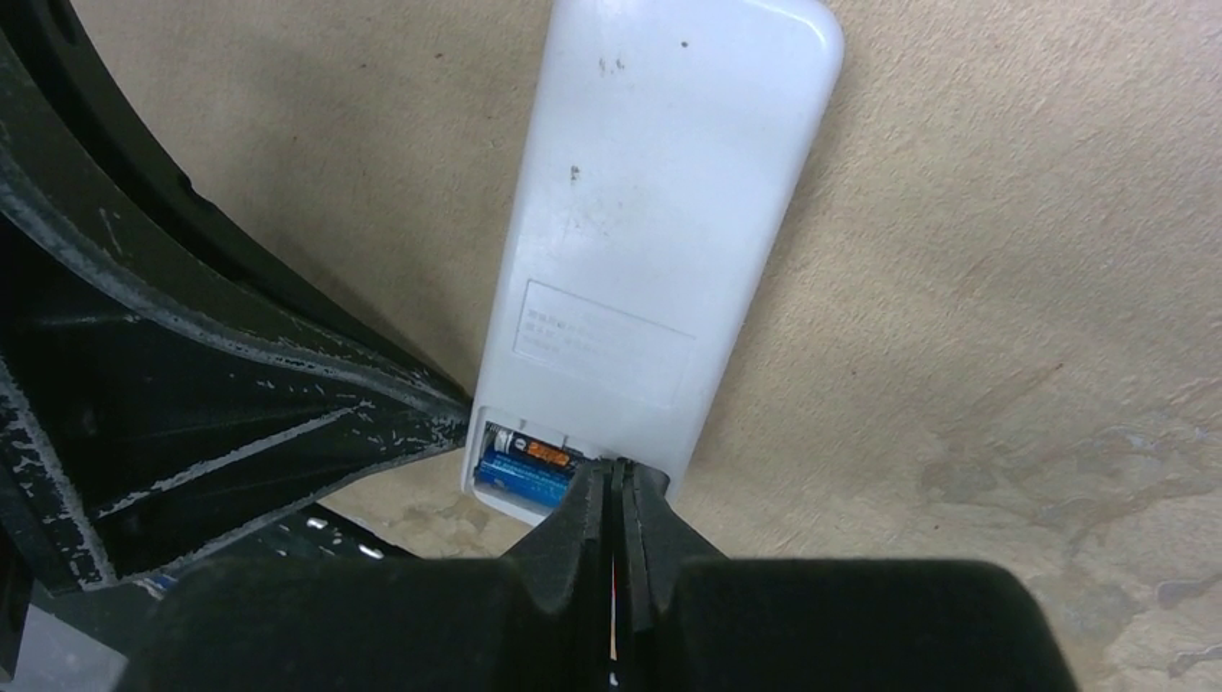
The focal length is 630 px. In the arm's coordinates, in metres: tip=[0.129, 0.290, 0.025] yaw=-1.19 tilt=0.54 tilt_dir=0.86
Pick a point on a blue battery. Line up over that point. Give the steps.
Blue battery: pixel (523, 479)
Going straight down, the gripper lands at: (632, 434)
Offset right in the picture ≈ -0.024 m
Offset up in the picture ≈ -0.008 m
Picture right, in the arm's axes = (cos(yaw), sin(yaw)) = (cos(-1.19), sin(-1.19)) = (0.372, -0.928)
Picture up, in the arm's axes = (-sin(yaw), cos(yaw)) = (0.928, 0.372)
Move = offset right · picture right + offset up · picture up = -0.024 · (0.372, -0.928) + (-0.008) · (0.928, 0.372) = (-0.016, 0.019) m
New position = tip + move = (0.129, 0.290) + (-0.016, 0.019) = (0.113, 0.309) m
Distance to move = √((-0.016)² + 0.019²) = 0.025 m
Lined up before moving (within 0.02 m)? 0.025 ≥ 0.02, so no
